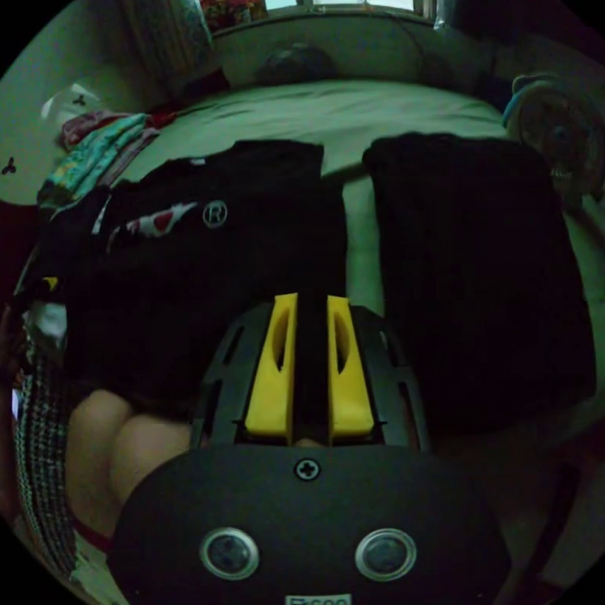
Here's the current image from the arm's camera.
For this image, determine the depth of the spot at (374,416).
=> 6.3 cm
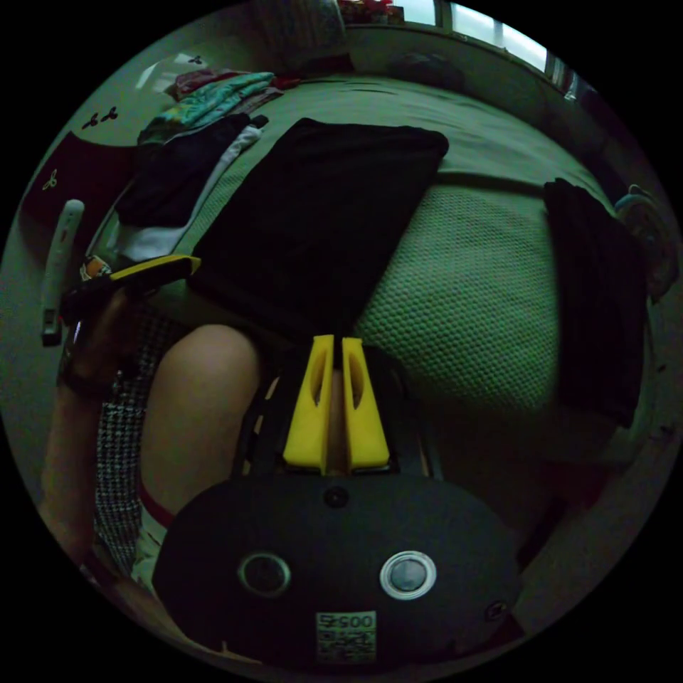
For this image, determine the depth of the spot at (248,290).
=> 23.0 cm
